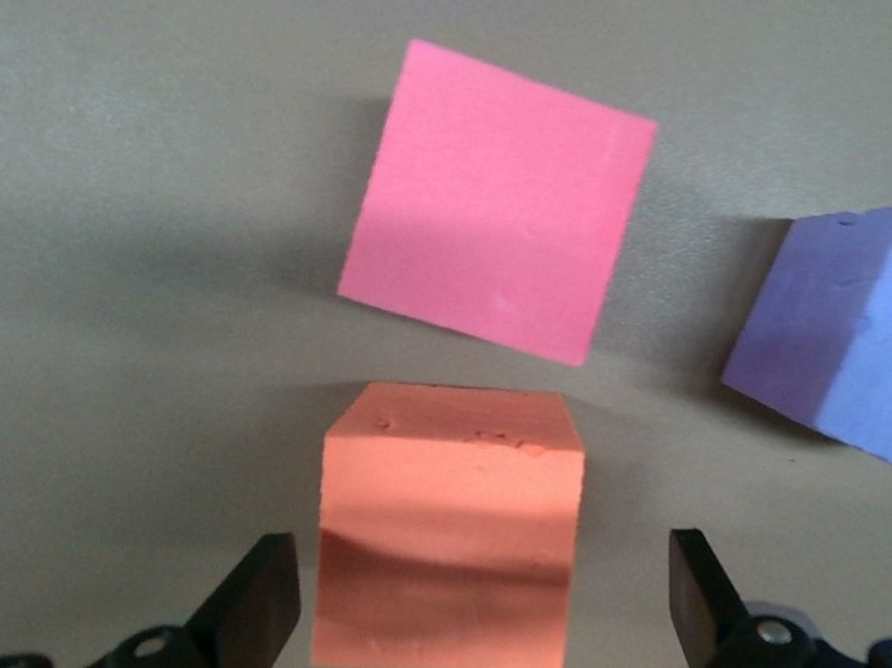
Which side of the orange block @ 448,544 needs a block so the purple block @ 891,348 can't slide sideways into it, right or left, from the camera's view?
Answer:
right
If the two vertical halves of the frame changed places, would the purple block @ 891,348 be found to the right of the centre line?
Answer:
no
